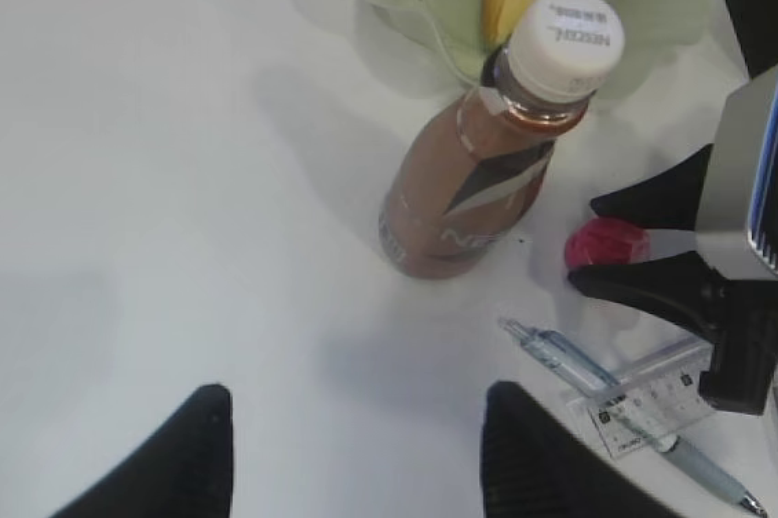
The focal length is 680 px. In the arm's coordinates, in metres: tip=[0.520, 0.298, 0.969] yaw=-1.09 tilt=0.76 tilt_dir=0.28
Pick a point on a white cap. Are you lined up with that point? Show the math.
White cap: at (568, 40)
Spot straight below the gripper: (268, 483)
Gap right in the picture ≈ 0.069 m
Gap up in the picture ≈ 0.119 m
Picture right, in the arm's axes = (cos(yaw), sin(yaw)) = (cos(-1.09), sin(-1.09)) = (0.462, -0.887)
Picture up, in the arm's axes = (-sin(yaw), cos(yaw)) = (0.887, 0.462)
Move = gap right · picture right + gap up · picture up = 0.069 · (0.462, -0.887) + 0.119 · (0.887, 0.462) = (0.137, -0.006) m
Goal = tip + move = (0.520, 0.298) + (0.137, -0.006) = (0.657, 0.292) m
Distance to move = √(0.137² + (-0.006)²) = 0.137 m
Lined up (within 0.02 m)? 0.137 ≥ 0.02, so no
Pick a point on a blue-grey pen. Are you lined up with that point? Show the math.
Blue-grey pen: at (548, 347)
Spot straight below the gripper: (268, 483)
Gap right in the picture ≈ 0.134 m
Gap up in the picture ≈ 0.066 m
Picture right, in the arm's axes = (cos(yaw), sin(yaw)) = (cos(-1.09), sin(-1.09)) = (0.462, -0.887)
Picture up, in the arm's axes = (-sin(yaw), cos(yaw)) = (0.887, 0.462)
Move = gap right · picture right + gap up · picture up = 0.134 · (0.462, -0.887) + 0.066 · (0.887, 0.462) = (0.120, -0.088) m
Goal = tip + move = (0.520, 0.298) + (0.120, -0.088) = (0.640, 0.210) m
Distance to move = √(0.120² + (-0.088)²) = 0.149 m
Lined up (within 0.02 m)? 0.149 ≥ 0.02, so no
